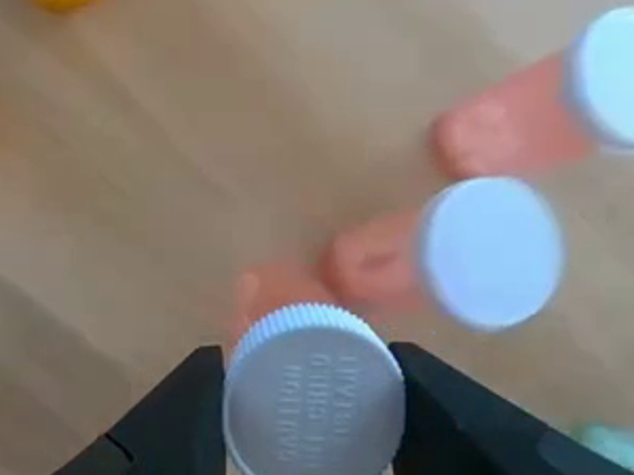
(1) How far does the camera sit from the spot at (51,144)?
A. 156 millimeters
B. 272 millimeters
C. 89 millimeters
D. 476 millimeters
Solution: A. 156 millimeters
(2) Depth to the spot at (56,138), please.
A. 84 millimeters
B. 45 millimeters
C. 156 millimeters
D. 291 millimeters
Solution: C. 156 millimeters
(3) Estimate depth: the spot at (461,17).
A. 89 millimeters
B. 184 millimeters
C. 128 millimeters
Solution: B. 184 millimeters
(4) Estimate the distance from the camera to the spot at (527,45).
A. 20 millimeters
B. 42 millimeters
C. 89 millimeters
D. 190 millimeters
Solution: D. 190 millimeters
